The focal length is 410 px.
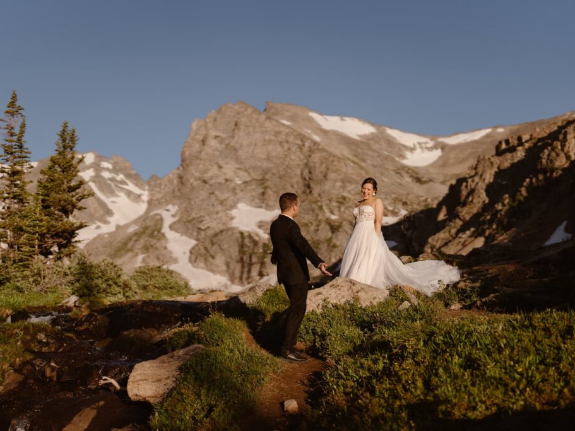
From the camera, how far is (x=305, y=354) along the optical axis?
923cm

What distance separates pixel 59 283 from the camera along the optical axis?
77.1 feet

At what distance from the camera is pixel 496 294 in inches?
416

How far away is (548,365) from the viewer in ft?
17.9

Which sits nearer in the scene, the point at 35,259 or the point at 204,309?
the point at 204,309

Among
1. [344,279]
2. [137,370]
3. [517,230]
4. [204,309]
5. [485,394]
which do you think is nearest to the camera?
[485,394]

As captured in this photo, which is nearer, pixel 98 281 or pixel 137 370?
pixel 137 370

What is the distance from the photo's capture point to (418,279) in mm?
13172

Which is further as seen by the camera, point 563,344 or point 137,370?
point 137,370

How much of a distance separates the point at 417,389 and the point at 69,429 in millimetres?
7302

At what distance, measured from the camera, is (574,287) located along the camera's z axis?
9.54 meters

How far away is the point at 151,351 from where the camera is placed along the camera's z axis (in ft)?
45.8

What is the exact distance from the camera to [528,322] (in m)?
6.69

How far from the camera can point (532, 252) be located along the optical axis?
1853 centimetres

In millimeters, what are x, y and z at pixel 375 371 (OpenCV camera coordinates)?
(1382, 2464, 6507)

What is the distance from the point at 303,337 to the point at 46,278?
20060mm

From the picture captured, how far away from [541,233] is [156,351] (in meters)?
42.4

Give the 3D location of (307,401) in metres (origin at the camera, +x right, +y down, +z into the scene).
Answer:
(0.34, 3.26, 7.18)

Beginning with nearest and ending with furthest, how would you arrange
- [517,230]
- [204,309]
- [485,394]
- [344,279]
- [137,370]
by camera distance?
1. [485,394]
2. [137,370]
3. [344,279]
4. [204,309]
5. [517,230]

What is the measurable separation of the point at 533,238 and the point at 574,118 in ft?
87.7

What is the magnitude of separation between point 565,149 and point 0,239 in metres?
62.4

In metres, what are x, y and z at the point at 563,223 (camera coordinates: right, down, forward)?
(26.76, 0.80, 40.45)

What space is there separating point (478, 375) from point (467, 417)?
2.37 feet
